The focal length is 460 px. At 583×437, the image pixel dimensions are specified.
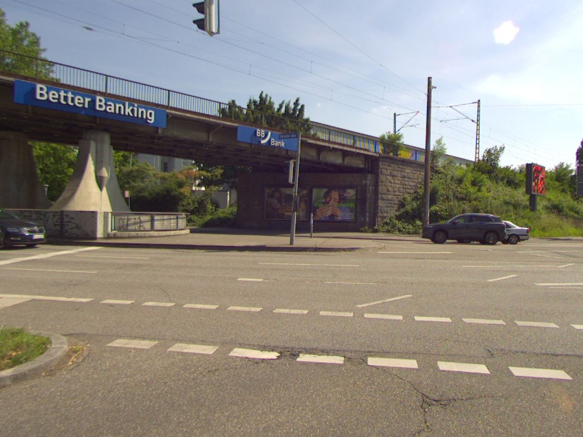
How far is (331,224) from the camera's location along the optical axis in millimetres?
37189

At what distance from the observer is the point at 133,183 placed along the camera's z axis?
42966 mm

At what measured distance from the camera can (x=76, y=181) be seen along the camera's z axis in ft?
68.3

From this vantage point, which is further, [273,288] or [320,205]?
[320,205]

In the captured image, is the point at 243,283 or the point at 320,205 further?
the point at 320,205

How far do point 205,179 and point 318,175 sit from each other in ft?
54.6

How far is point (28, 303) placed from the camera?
7062 millimetres

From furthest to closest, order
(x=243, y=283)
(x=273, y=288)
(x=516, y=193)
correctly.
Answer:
(x=516, y=193)
(x=243, y=283)
(x=273, y=288)

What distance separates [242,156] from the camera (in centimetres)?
3305

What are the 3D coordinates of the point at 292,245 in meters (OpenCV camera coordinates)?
(0.05, 0.98, 17.02)

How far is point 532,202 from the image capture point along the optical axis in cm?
4255

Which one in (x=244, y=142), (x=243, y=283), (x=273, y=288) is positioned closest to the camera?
(x=273, y=288)

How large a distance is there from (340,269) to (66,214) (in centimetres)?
1183

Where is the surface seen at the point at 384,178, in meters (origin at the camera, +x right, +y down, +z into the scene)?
(7.73, -3.17, 37.65)

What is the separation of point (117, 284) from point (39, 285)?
1359mm

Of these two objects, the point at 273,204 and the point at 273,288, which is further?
the point at 273,204

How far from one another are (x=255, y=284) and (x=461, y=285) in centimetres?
426

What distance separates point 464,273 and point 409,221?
26.8m

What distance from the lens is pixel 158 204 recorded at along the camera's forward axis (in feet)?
137

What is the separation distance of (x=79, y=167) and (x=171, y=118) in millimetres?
5795

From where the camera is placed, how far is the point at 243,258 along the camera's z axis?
14282mm

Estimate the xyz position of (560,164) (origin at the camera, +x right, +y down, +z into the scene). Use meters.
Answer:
(42.03, -8.18, 70.10)

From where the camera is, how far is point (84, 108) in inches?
818
